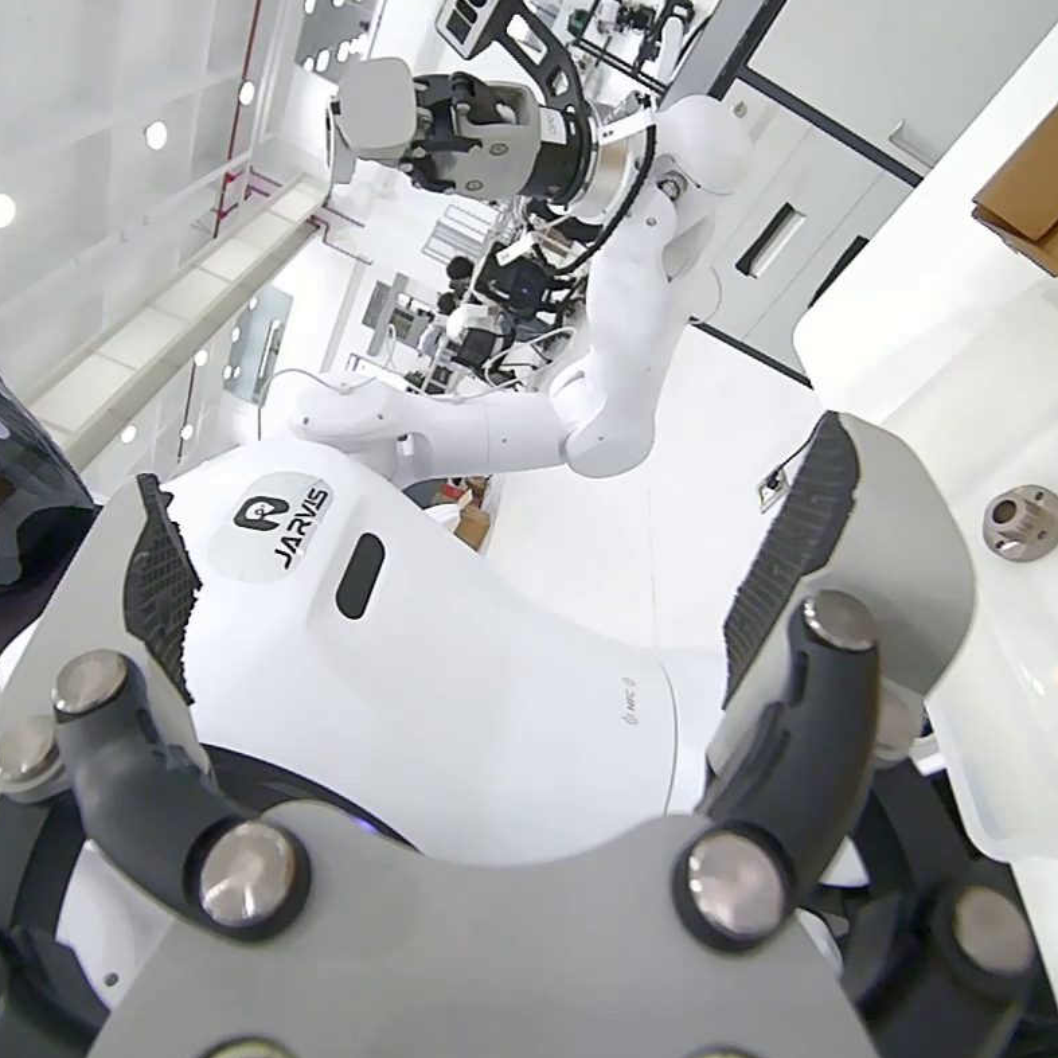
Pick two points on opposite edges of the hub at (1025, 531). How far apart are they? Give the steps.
True span: about 5.3 cm
Edge pixels: (1025, 485), (1025, 562)
Apparent span = 562 - 485 = 77 px
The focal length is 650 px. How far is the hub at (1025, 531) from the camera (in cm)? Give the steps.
Depth = focal length * true span / apparent span = 650 * 5.3 / 77 = 44.7 cm
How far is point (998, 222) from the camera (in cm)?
52.9
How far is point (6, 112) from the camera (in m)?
3.744
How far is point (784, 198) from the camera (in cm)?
95.2
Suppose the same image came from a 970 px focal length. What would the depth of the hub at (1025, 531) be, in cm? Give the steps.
Depth = focal length * true span / apparent span = 970 * 5.3 / 77 = 66.8 cm
